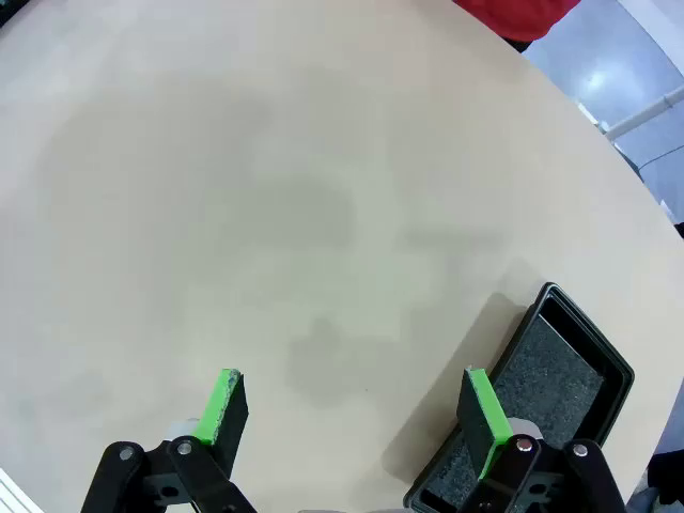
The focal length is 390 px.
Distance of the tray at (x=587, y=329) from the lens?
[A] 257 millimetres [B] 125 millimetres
A
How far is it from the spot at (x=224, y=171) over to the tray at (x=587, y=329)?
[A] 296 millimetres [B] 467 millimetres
A
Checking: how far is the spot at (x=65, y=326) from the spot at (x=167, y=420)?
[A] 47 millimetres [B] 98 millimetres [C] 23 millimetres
B
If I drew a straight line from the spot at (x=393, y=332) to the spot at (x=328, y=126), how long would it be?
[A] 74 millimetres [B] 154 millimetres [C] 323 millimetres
B
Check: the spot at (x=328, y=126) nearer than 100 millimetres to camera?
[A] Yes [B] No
B
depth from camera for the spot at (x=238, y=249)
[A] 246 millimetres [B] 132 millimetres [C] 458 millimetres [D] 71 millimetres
A
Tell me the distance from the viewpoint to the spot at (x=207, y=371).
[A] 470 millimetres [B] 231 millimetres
B
